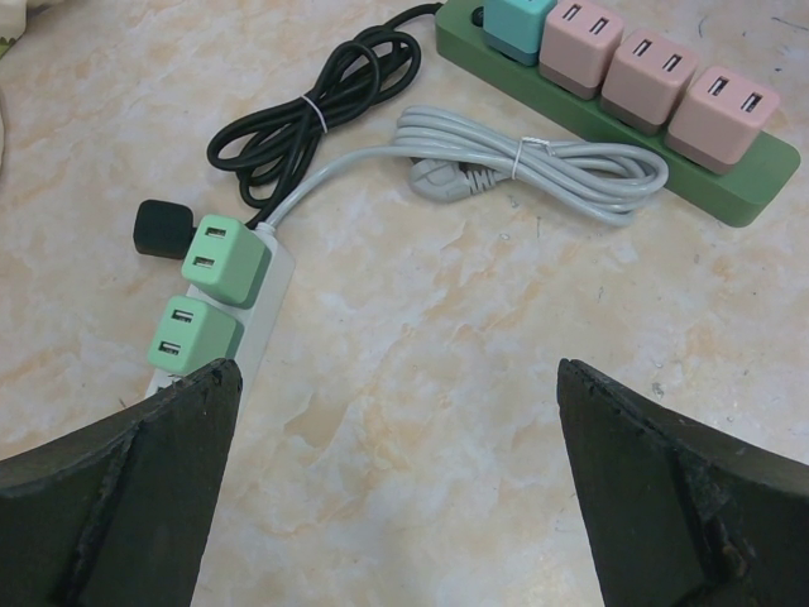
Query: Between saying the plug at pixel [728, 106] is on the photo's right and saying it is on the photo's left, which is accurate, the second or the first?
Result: the first
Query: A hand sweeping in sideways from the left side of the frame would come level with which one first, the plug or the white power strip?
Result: the white power strip
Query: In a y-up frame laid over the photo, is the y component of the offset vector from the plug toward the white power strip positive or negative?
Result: negative
